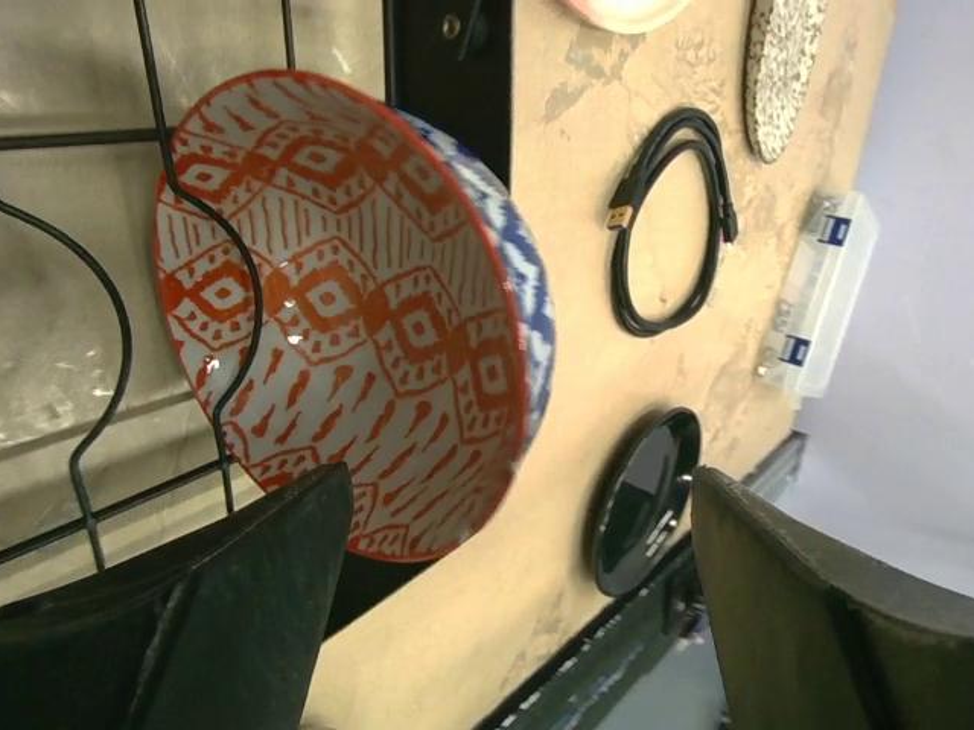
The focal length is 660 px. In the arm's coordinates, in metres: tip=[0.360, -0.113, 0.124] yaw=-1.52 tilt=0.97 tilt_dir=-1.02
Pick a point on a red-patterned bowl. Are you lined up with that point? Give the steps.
Red-patterned bowl: at (355, 304)
Where the gripper would land, going straight down: (250, 350)
Gap right in the image ≈ -0.001 m
Gap up in the image ≈ 0.029 m
Image right, in the arm's axes = (cos(yaw), sin(yaw)) = (cos(-1.52), sin(-1.52)) = (0.051, -0.999)
Image up, in the arm's axes = (-sin(yaw), cos(yaw)) = (0.999, 0.051)
Move = gap right × image right + gap up × image up = -0.001 × (0.051, -0.999) + 0.029 × (0.999, 0.051) = (0.029, 0.002) m
Goal = tip + move = (0.360, -0.113) + (0.029, 0.002) = (0.389, -0.111) m
Distance to move = √(0.029² + 0.002²) = 0.029 m
Lined up (within 0.02 m)? 0.029 ≥ 0.02, so no
